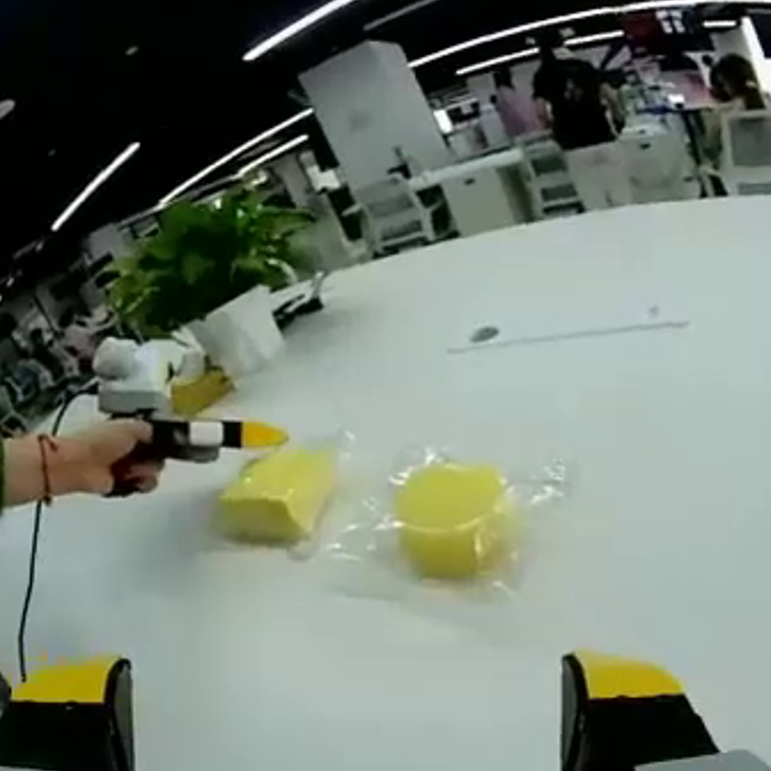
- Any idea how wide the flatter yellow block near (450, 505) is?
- Around 7.1 centimeters across.
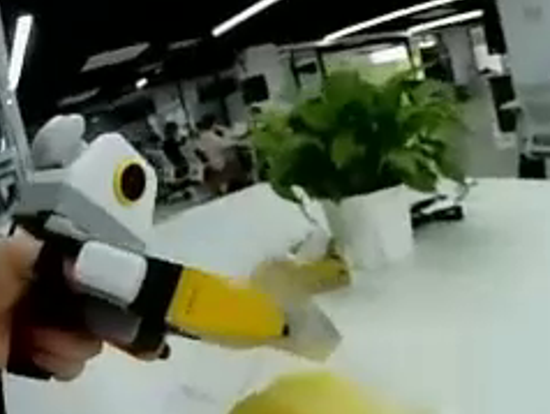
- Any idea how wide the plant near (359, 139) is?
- Around 19.1 centimeters across.
